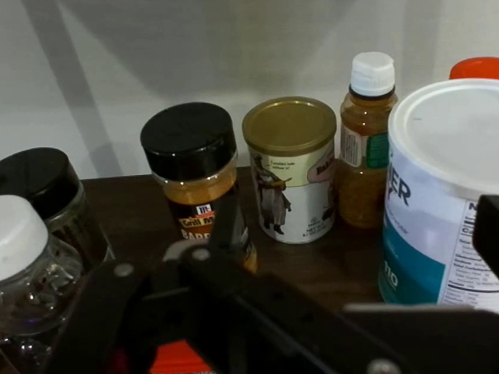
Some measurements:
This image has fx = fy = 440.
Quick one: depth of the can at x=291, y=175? 0.313 m
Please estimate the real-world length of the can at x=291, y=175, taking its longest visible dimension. 0.120 m
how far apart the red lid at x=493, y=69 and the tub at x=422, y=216 0.133 m
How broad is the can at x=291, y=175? 0.063 m
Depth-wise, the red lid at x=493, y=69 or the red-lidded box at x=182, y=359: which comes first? the red-lidded box
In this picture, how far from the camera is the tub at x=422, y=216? 0.230 m
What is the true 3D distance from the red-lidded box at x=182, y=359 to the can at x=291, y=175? 0.146 m
